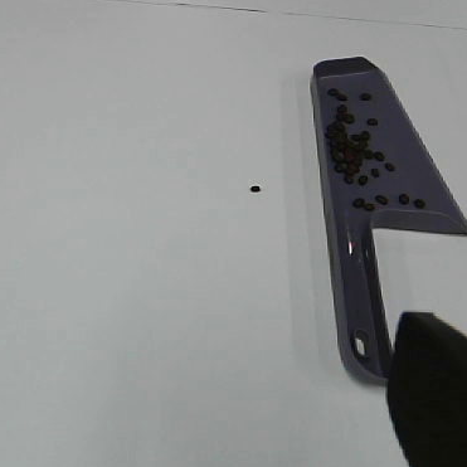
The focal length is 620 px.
The stray bean is located thirty-nine centimetres from the end effector's fingertips.
Measured from the fingertips, the dustpan is forty-three centimetres away.
